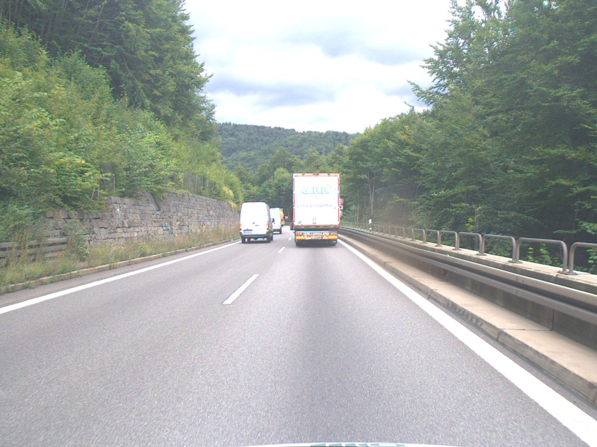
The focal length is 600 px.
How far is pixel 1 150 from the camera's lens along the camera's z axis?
599 inches

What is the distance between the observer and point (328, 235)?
107 ft

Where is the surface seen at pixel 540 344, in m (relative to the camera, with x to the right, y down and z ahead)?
(2.71, 1.29, 6.65)

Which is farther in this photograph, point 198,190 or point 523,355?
point 198,190

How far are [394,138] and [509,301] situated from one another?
141 ft

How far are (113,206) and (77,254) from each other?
594 centimetres

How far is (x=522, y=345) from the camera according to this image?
6.93 m

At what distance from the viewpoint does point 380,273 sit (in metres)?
17.5

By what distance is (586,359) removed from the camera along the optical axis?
5.93 m

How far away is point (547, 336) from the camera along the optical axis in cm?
718

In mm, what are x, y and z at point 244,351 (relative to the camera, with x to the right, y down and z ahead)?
(-619, 1428, 7061)

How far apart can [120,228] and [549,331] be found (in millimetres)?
18787

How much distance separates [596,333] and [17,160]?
14.3 m

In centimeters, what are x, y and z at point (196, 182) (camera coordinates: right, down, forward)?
(-760, -291, 4527)

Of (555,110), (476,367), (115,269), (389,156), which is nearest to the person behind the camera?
(476,367)

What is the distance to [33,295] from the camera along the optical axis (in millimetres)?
12024

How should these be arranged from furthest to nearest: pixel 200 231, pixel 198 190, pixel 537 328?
pixel 198 190 > pixel 200 231 > pixel 537 328

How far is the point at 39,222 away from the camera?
15413mm

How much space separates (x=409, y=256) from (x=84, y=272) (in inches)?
388

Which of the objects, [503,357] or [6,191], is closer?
[503,357]

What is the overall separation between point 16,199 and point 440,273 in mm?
10871

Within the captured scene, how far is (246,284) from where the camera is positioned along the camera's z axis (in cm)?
1416

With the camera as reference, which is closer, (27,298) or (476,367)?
(476,367)
